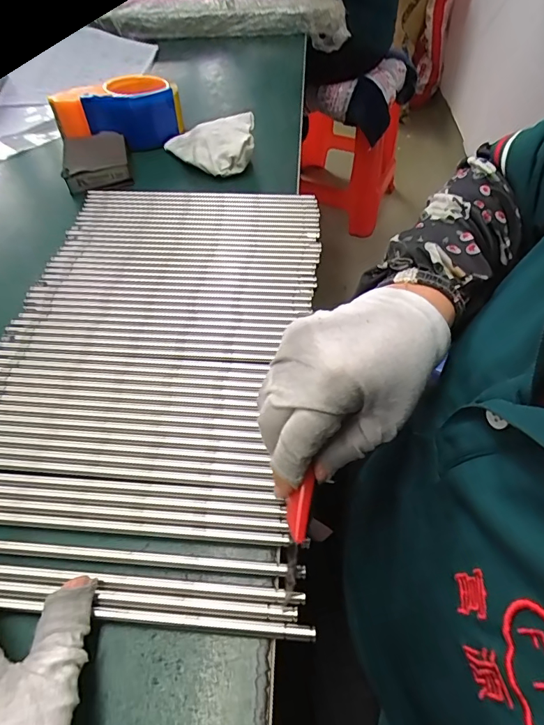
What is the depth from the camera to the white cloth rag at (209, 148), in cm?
49.9
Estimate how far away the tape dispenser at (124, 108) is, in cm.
53.2
